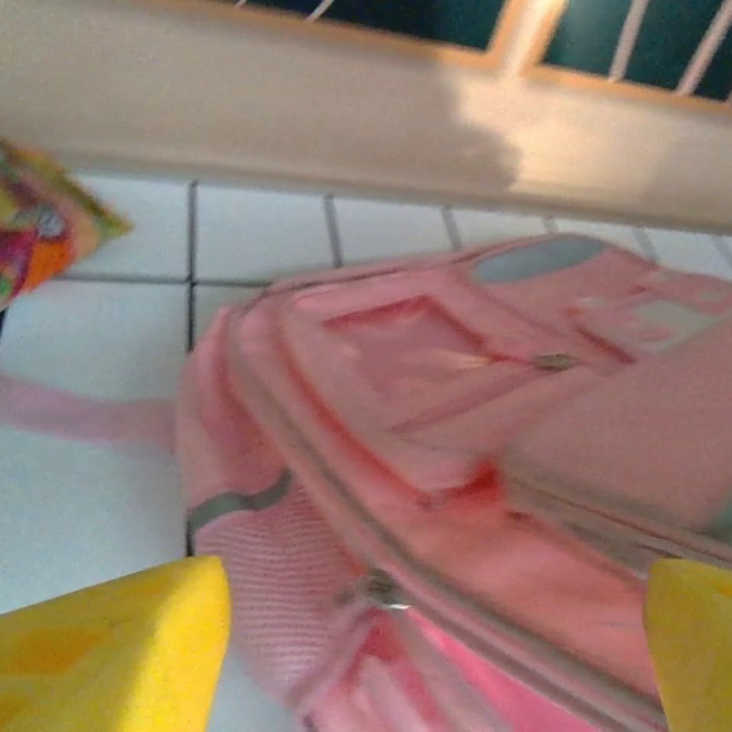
Along where the gripper points, the separation between its tips and the loose strap at (48, 409) is 0.199 m.
To be in line with the loose strap at (48, 409), the fingertips should slide 0.198 m to the left.
